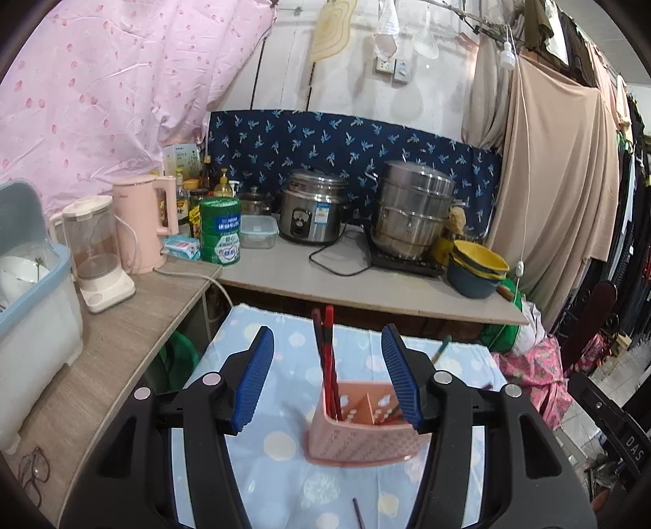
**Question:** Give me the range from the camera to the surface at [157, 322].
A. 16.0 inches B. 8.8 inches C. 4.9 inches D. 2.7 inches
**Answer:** A. 16.0 inches

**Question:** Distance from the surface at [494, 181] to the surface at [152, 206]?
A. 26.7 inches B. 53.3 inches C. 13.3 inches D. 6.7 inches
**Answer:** B. 53.3 inches

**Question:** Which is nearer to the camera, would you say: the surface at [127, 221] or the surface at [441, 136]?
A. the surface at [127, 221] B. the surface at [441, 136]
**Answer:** A. the surface at [127, 221]

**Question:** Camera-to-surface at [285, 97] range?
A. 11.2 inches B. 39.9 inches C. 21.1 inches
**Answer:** B. 39.9 inches

